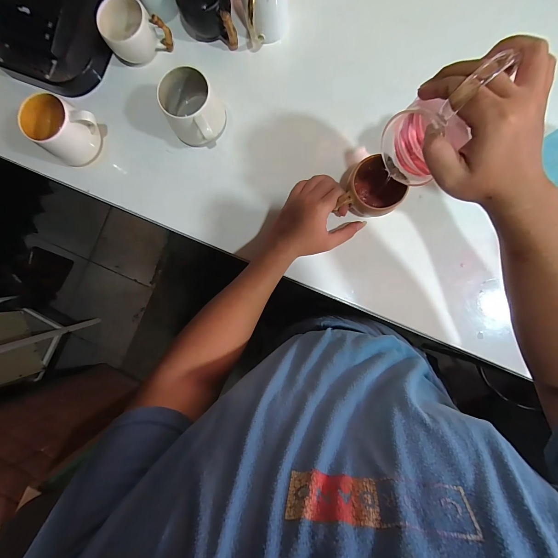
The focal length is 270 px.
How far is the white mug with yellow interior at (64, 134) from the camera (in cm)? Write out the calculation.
Edge pixels: (23, 102), (100, 152)
True size ≈ 14.9 cm
Apparent size = √((100 − 23)² + (152 − 102)²) = 92 px
Distance = focal length × true size ÷ apparent size = 270 × 14.9 ÷ 92 = 43.7 cm
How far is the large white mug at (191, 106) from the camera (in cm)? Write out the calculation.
Edge pixels: (167, 73), (214, 142)
True size ≈ 13.3 cm
Apparent size = √((214 − 167)² + (142 − 73)²) = 83 px
Distance = focal length × true size ÷ apparent size = 270 × 13.3 ÷ 83 = 43.3 cm
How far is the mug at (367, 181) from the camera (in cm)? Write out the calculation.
Edge pixels: (340, 186), (408, 187)
True size ≈ 10.3 cm
Apparent size = √((408 − 340)² + (187 − 186)²) = 68 px
Distance = focal length × true size ÷ apparent size = 270 × 10.3 ÷ 68 = 40.9 cm
